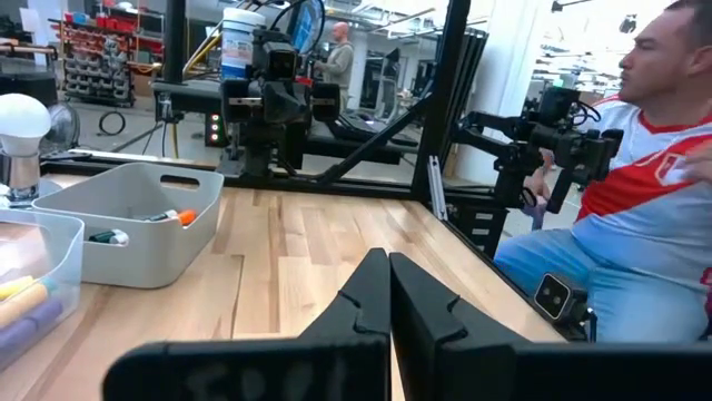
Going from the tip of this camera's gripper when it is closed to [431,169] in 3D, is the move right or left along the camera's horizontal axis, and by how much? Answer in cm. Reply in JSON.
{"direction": "right", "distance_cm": 11.8}

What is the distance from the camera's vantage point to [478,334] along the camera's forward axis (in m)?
0.061

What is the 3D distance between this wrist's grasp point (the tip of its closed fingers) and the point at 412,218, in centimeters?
44.3

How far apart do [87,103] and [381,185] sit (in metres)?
3.861

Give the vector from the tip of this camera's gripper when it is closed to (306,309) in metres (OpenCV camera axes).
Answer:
(-0.059, 0.078, 0.221)

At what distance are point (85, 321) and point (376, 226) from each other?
0.333 meters

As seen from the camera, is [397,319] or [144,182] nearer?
[397,319]

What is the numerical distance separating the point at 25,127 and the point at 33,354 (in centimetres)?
31.4

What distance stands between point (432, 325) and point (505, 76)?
387.6 centimetres

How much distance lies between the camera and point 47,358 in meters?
0.247

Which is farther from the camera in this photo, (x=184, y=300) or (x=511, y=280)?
(x=511, y=280)

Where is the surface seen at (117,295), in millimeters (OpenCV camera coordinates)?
(-210, 80, 310)

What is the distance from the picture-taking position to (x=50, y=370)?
23.9 cm

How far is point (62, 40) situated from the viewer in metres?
3.149

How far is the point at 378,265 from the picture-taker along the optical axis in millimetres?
95

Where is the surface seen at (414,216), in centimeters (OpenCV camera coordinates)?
(8.4, 2.0, 55.3)

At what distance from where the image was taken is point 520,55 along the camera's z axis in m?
3.320

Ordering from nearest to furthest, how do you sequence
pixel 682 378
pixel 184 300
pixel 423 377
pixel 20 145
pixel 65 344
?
pixel 682 378
pixel 423 377
pixel 65 344
pixel 184 300
pixel 20 145

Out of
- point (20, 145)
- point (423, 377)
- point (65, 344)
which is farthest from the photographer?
point (20, 145)

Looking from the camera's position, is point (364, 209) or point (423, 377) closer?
point (423, 377)

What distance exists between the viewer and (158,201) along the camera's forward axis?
0.452 metres

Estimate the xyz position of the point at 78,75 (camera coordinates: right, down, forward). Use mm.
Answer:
(-2561, -1170, 3248)

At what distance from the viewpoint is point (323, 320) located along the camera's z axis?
66 mm

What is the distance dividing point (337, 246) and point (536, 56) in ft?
11.663

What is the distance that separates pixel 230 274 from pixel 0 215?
19.7cm

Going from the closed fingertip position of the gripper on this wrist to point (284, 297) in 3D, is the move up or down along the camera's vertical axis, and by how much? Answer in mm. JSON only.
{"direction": "down", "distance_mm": 70}

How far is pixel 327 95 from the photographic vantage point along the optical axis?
574 millimetres
